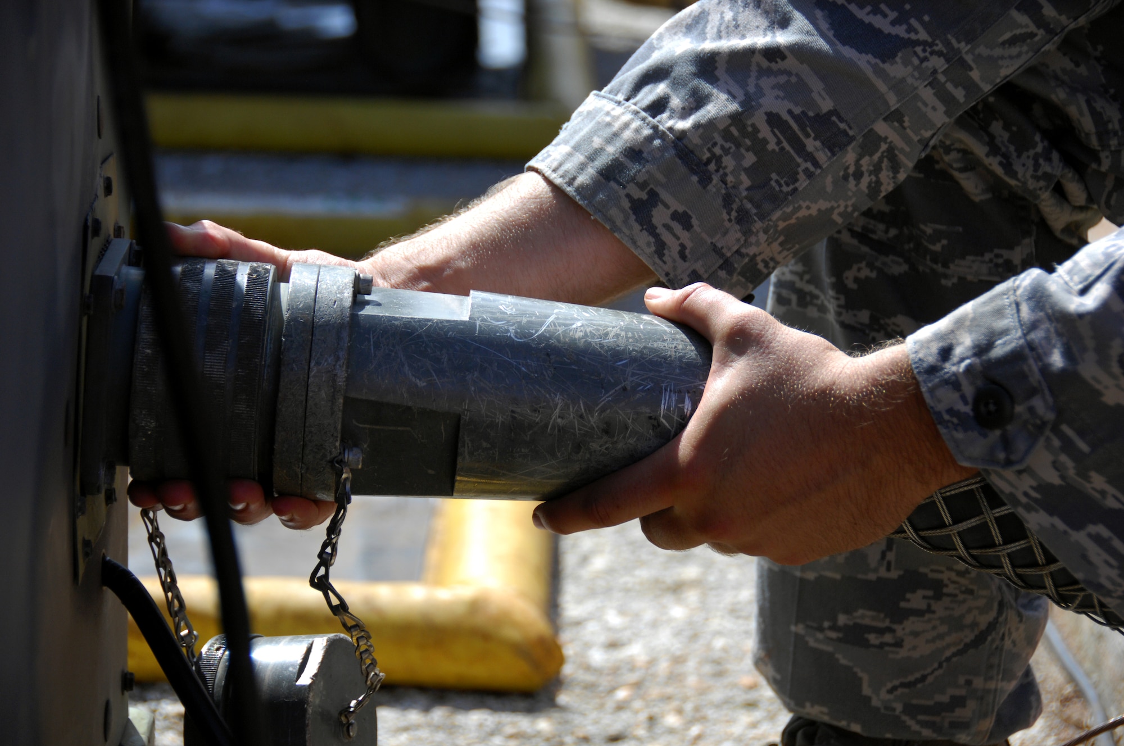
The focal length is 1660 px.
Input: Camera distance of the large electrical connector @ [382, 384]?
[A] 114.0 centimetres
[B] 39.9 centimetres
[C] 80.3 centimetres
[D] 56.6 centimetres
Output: [C]
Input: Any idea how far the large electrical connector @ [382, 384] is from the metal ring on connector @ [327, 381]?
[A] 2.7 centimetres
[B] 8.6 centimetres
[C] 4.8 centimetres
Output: [A]
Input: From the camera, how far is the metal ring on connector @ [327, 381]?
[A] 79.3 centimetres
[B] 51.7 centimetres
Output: [A]
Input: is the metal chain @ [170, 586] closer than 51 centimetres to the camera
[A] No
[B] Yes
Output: [A]
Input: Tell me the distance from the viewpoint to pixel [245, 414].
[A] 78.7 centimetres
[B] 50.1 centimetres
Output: [A]
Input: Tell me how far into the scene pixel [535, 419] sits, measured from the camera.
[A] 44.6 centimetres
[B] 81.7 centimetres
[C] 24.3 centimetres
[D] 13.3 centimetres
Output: [B]
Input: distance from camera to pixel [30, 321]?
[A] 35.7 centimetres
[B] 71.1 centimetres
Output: [B]
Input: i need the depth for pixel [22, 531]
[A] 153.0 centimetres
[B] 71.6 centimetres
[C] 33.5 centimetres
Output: [B]
